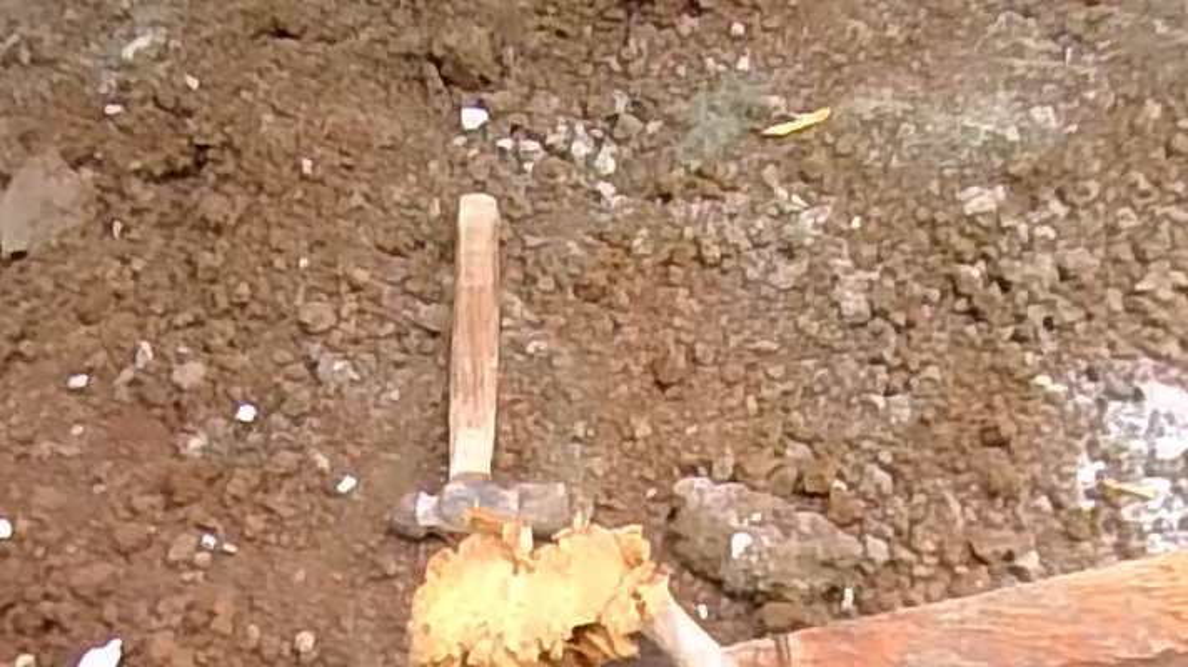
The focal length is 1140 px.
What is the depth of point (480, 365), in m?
0.770
